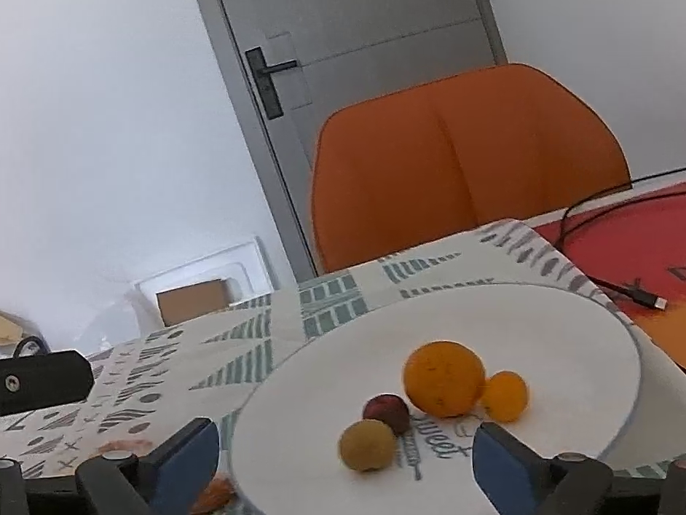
(1) Suppose a half-photo thumbnail must exclude the part of the white plate at x=580, y=362. Which half, left or right, should it show?
Solution: Left.
(2) To keep the part of the white plate at x=580, y=362 in view, which half of the photo should you cover, the right or left?
Solution: Left.
